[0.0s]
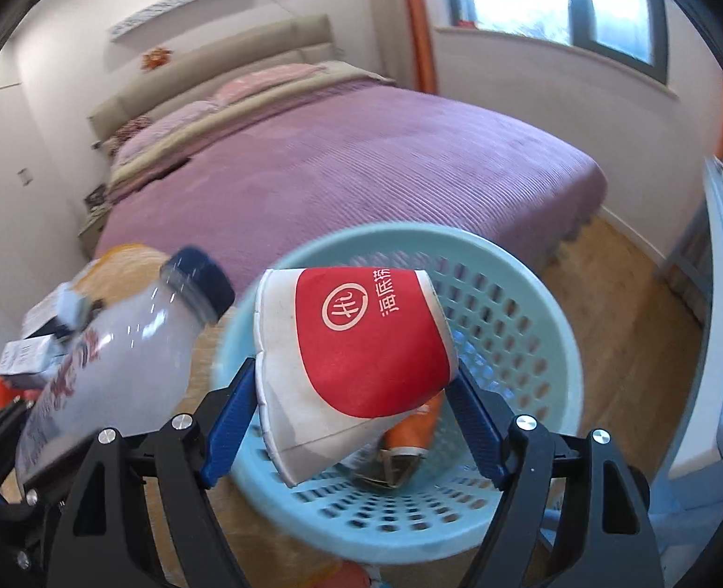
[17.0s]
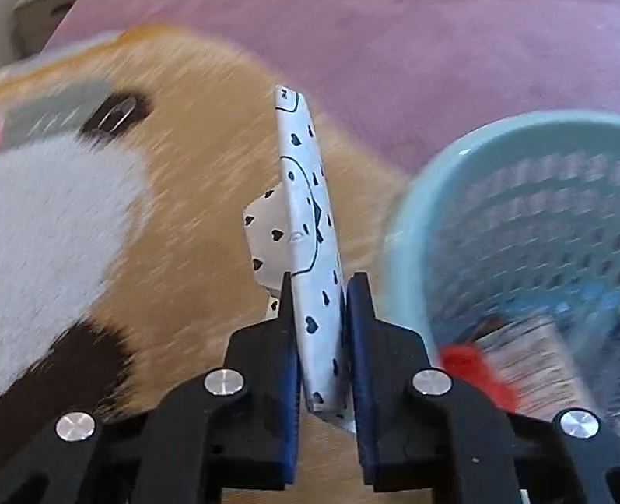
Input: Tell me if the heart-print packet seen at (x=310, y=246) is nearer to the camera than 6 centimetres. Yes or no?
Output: no
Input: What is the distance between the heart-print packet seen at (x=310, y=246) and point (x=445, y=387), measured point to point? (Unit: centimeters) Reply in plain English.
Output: The distance is about 5.0 centimetres.
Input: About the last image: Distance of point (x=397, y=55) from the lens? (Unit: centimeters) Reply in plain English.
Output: 67.4 centimetres from the camera.
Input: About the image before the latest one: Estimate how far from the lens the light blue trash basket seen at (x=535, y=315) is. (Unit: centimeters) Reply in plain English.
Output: I'd say 20.5 centimetres.
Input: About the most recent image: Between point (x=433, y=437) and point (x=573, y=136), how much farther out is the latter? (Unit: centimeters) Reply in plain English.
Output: The gap is 20.4 centimetres.
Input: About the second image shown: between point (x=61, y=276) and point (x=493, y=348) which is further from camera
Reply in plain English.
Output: Point (x=493, y=348) is the more distant one.
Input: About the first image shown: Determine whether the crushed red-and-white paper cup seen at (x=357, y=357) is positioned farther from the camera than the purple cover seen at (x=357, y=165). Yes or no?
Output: no
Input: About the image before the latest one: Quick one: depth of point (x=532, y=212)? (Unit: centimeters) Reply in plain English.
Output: About 57.8 centimetres.
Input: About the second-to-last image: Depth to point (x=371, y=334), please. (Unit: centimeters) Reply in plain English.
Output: About 10.0 centimetres.
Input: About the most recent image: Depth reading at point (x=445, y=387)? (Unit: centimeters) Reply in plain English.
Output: Point (x=445, y=387) sits about 8.0 centimetres away.
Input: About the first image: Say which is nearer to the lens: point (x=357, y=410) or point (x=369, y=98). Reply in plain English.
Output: Point (x=357, y=410) sits closer.
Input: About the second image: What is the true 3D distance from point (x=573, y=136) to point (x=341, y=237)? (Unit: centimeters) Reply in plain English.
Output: The distance is about 18.4 centimetres.
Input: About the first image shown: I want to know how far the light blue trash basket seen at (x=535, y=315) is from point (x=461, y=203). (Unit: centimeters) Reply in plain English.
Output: Roughly 41.1 centimetres in a straight line.
